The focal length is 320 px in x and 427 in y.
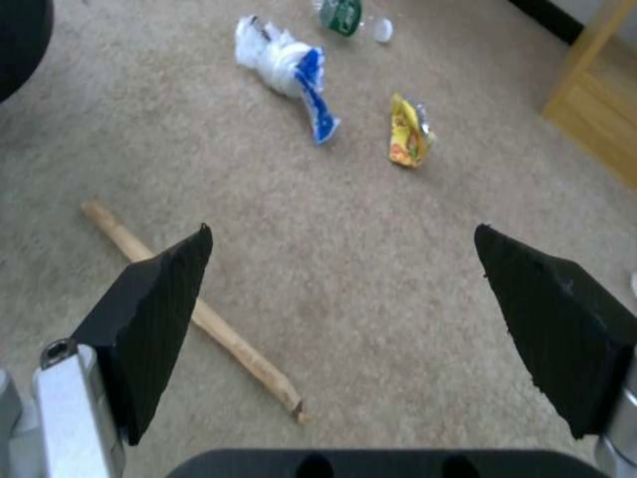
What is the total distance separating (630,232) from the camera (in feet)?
1.806

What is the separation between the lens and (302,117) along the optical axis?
0.455 metres

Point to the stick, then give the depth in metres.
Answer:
(225,338), 0.279 metres

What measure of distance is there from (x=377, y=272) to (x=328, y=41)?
36.6 cm

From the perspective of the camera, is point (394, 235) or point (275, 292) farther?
point (394, 235)

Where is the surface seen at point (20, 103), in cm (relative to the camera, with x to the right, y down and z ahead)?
(-32.5, -11.0, 34.4)

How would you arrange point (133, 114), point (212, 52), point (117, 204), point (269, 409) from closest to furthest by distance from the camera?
point (269, 409), point (117, 204), point (133, 114), point (212, 52)

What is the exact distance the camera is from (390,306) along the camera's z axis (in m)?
0.347

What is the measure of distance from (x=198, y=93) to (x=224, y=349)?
269 millimetres

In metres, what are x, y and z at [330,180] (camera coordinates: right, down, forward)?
(0.014, -0.056, 0.411)

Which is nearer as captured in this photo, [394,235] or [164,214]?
[164,214]

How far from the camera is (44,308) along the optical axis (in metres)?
0.258

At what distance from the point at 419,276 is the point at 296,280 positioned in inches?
5.83

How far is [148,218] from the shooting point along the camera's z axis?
12.59 inches

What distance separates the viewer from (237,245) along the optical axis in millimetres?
333

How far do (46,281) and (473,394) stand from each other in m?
0.403

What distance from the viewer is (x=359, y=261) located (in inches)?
14.33

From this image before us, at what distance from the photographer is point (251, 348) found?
280mm
